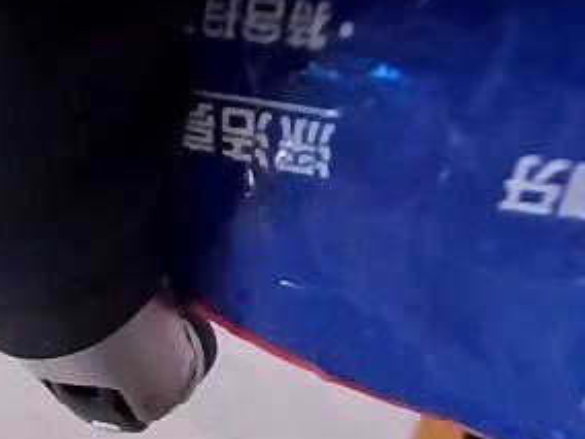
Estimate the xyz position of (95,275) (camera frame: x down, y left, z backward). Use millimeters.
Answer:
(6, 22, -66)

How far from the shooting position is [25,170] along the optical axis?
2.13 inches

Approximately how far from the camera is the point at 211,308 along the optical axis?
8.3cm

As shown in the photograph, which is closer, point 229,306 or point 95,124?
point 95,124

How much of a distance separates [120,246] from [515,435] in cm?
4.8

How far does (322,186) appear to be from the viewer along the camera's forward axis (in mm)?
73

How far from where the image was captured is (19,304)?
64 millimetres

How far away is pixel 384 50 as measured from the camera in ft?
0.228

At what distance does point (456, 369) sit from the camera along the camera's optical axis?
70mm

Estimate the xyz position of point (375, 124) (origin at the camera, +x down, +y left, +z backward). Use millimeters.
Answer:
(-10, -9, -70)

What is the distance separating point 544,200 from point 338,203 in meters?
0.020

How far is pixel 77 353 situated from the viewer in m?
0.074

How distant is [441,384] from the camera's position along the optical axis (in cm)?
7.2

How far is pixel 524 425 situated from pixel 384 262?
0.072ft

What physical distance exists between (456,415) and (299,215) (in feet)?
0.096

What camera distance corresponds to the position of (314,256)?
0.075 metres

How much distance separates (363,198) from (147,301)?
2.9 cm

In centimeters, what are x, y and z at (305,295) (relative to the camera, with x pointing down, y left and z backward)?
(0.9, -0.2, -7.6)

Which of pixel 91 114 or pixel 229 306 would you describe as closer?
pixel 91 114

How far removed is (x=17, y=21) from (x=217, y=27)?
29mm
